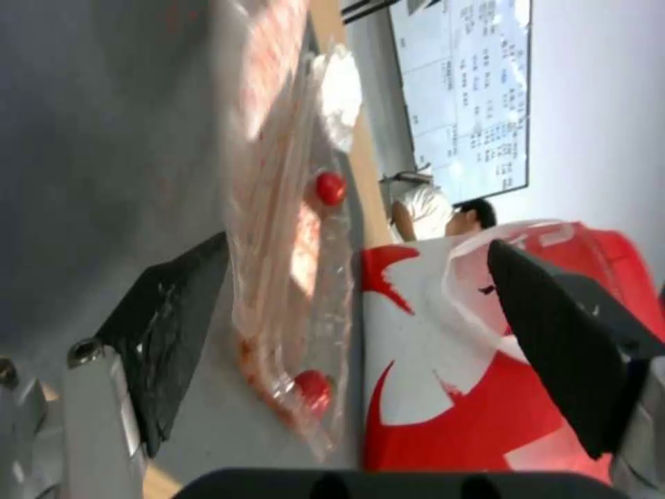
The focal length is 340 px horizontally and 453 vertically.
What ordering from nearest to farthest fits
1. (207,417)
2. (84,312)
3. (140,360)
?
(140,360) → (84,312) → (207,417)

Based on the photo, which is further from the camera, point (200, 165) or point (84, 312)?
point (200, 165)

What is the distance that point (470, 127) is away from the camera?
111.72 inches

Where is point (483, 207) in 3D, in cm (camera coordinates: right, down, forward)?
(100.7, -21.7, 222.4)

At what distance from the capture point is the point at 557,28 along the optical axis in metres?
2.272

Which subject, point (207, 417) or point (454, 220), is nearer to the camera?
point (207, 417)

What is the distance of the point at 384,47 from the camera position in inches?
109.80

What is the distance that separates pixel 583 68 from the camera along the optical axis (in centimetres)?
237.5

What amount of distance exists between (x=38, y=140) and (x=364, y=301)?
1.273 feet

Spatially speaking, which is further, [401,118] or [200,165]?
[401,118]

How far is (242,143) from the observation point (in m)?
0.198

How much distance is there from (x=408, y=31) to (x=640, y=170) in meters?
2.091

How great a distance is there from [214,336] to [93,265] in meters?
0.061

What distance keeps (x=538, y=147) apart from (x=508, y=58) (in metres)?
0.619

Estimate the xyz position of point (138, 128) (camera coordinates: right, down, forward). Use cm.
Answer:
(-7.4, -3.5, 12.7)

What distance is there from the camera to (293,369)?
0.716 feet

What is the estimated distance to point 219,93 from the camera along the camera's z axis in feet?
0.606

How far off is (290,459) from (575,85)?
3.049 meters

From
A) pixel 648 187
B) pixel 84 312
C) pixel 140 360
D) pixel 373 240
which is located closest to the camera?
pixel 140 360

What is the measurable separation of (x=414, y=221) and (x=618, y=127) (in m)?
1.828

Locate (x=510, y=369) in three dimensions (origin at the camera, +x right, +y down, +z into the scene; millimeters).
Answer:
(166, 82, 310)

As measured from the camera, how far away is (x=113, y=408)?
6.1 cm

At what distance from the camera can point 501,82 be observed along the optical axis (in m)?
2.576
